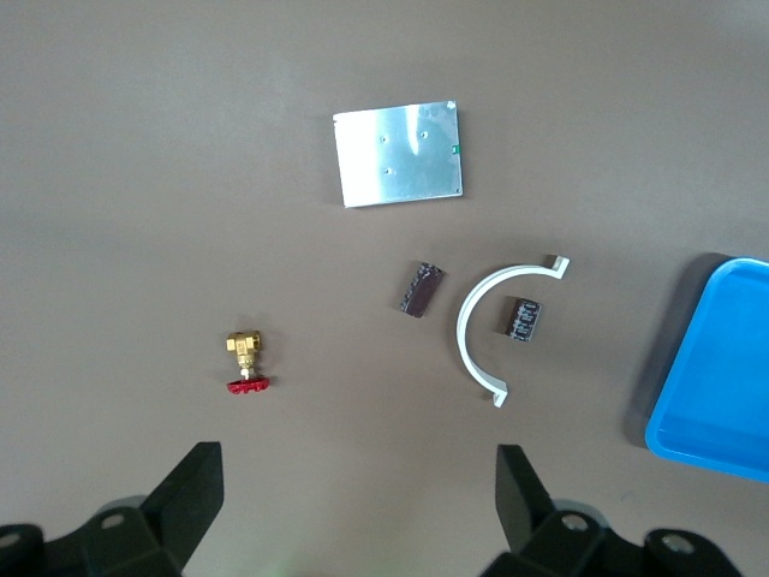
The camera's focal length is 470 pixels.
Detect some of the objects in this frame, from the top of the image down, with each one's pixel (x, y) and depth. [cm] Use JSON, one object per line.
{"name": "silver metal plate", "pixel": [410, 152], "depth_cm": 49.9}
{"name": "brass valve", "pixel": [245, 346], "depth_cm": 57.6}
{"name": "blue plastic tray", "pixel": [711, 410], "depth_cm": 59.5}

